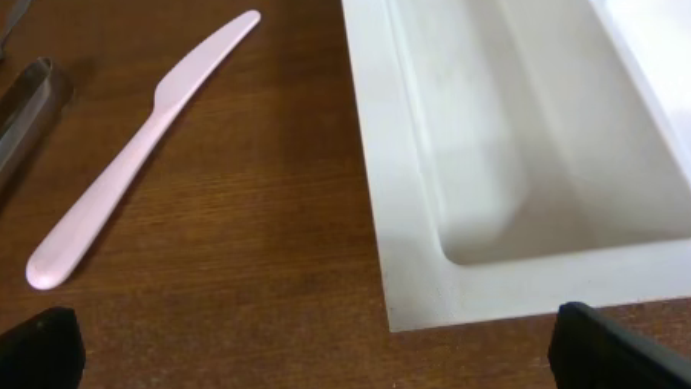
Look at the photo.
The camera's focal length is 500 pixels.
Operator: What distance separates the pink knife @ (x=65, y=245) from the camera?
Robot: 8.6 inches
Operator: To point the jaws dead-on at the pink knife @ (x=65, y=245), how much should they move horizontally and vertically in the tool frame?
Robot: 4.4 inches left, then 2.3 inches down
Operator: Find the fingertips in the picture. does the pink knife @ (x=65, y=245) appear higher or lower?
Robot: higher
